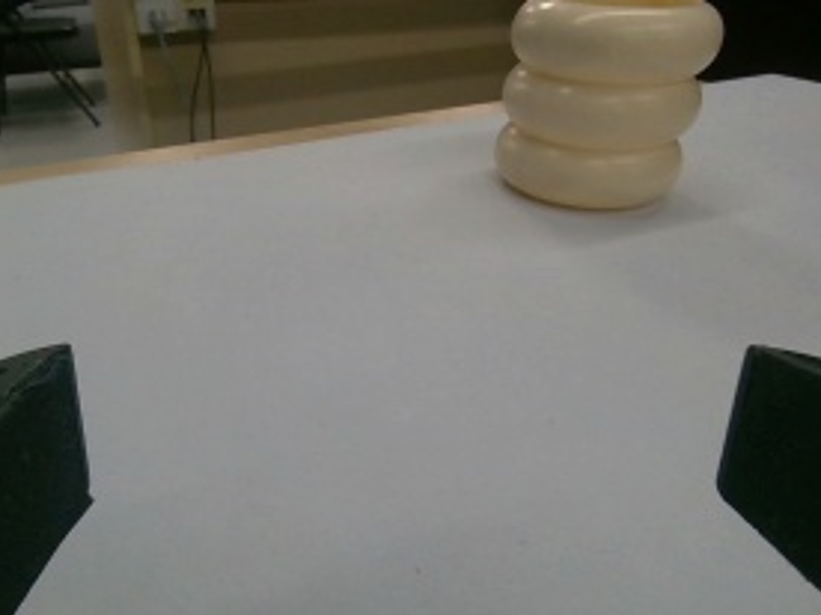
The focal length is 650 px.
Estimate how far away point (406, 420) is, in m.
0.21
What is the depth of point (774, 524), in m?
0.09
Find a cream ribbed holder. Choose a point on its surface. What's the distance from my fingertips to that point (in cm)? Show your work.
Where the fingertips would meet: pixel (390, 368), depth ≈ 11.2 cm
Cream ribbed holder: pixel (602, 87), depth ≈ 31.9 cm
Ahead = object depth - fingertip depth = 31.9 - 11.2 = 20.7 cm
Right of the fingertips ≈ 12.4 cm
Down from the fingertips ≈ -13.6 cm
Straight-line distance = √(ahead² + right² + down²) = √(20.7² + 12.4² + (-13.6)²) = 27.7 cm
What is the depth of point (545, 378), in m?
0.23
